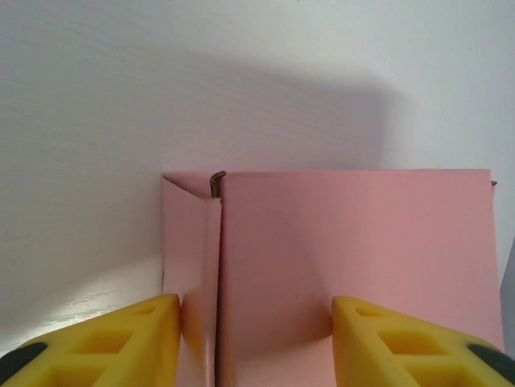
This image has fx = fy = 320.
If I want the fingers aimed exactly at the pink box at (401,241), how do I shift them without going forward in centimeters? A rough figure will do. Jog 5 centimetres right and 1 centimetre up.
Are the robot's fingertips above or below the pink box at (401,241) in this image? The robot's fingertips appear below the pink box at (401,241) in the image.
